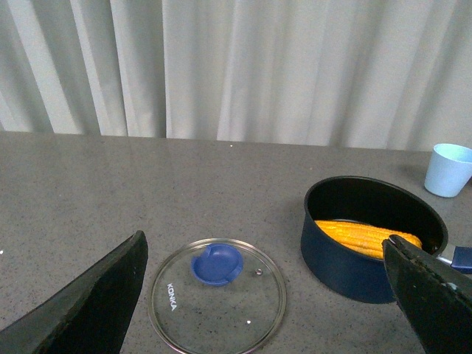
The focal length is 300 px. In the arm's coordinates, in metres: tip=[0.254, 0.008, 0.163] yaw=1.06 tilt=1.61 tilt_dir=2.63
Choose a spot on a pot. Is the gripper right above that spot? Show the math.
Pot: pixel (346, 265)
Going straight down, the gripper lands: below the picture
Gap right in the picture ≈ 0.122 m
Gap up in the picture ≈ 0.166 m
Picture right, in the arm's axes = (cos(yaw), sin(yaw)) = (cos(1.06), sin(1.06)) = (0.489, 0.872)
Picture up, in the arm's axes = (-sin(yaw), cos(yaw)) = (-0.872, 0.489)
Move = gap right × picture right + gap up × picture up = 0.122 × (0.489, 0.872) + 0.166 × (-0.872, 0.489) = (-0.085, 0.188) m
New position = tip + move = (0.254, 0.008) + (-0.085, 0.188) = (0.169, 0.196) m
Length of the move = √((-0.085)² + 0.188²) = 0.206 m
Lined up (within 0.02 m)? 0.206 ≥ 0.02, so no
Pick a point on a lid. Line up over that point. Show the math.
Lid: pixel (217, 295)
Going straight down, the gripper lands: below the picture
Gap right in the picture ≈ -0.023 m
Gap up in the picture ≈ 0.170 m
Picture right, in the arm's axes = (cos(yaw), sin(yaw)) = (cos(1.06), sin(1.06)) = (0.489, 0.872)
Picture up, in the arm's axes = (-sin(yaw), cos(yaw)) = (-0.872, 0.489)
Move = gap right × picture right + gap up × picture up = -0.023 × (0.489, 0.872) + 0.170 × (-0.872, 0.489) = (-0.159, 0.063) m
New position = tip + move = (0.254, 0.008) + (-0.159, 0.063) = (0.095, 0.071) m
Length of the move = √((-0.159)² + 0.063²) = 0.171 m
Already lined up (within 0.02 m)? 0.171 ≥ 0.02, so no
